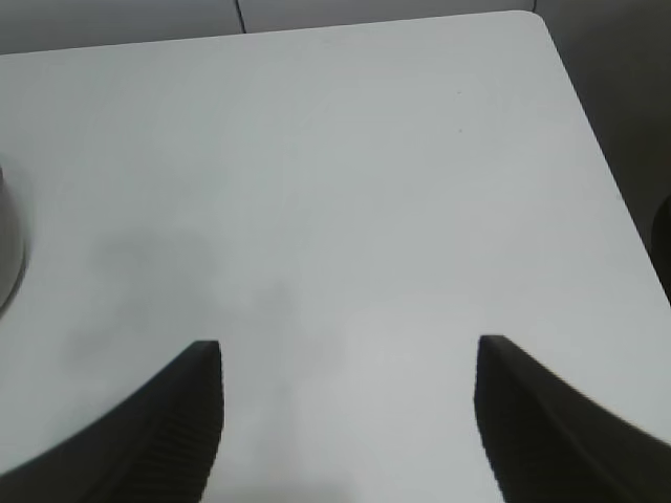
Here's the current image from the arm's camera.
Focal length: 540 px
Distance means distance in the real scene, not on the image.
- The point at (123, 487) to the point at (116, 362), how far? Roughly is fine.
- ~324 mm
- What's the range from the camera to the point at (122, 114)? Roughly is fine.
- Somewhere near 536 mm.
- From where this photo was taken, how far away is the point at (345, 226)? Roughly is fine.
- Around 434 mm.
